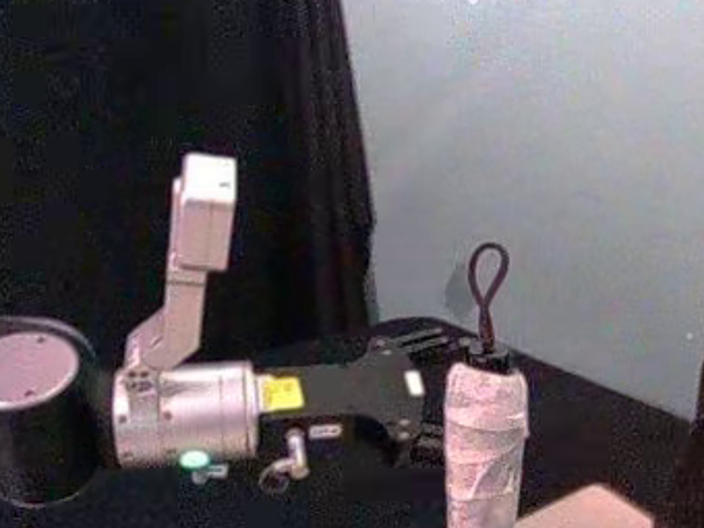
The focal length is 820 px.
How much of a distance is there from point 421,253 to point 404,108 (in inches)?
7.08

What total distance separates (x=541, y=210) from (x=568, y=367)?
0.544 feet

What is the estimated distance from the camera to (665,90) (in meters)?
0.66

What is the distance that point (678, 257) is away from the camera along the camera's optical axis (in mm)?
678

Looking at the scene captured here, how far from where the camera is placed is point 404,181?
1041 mm

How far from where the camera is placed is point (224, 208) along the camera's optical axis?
0.38 m

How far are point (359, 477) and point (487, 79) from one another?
1.445 ft

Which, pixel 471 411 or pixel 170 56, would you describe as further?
pixel 170 56

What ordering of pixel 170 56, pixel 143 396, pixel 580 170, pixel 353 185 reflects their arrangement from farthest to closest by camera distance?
pixel 353 185
pixel 170 56
pixel 580 170
pixel 143 396

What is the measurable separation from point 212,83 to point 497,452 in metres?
0.99

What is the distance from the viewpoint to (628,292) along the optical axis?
0.73 m

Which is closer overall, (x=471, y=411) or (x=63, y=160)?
(x=471, y=411)

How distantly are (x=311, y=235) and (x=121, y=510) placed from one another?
1.756 feet

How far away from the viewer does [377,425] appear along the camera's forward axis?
0.46 meters

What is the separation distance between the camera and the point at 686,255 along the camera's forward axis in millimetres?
668

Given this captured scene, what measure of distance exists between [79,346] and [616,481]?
402 mm

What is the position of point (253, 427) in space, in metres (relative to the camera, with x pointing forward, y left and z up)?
(0.457, 0.054, -0.092)

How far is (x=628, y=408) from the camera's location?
2.382 ft

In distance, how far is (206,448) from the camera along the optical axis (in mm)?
455

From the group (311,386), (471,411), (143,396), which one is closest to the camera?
(471,411)

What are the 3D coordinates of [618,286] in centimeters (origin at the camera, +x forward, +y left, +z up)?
(74.7, -25.0, -2.1)

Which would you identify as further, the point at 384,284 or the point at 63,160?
the point at 384,284

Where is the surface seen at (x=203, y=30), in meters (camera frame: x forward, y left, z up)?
(1.048, 0.178, 0.284)
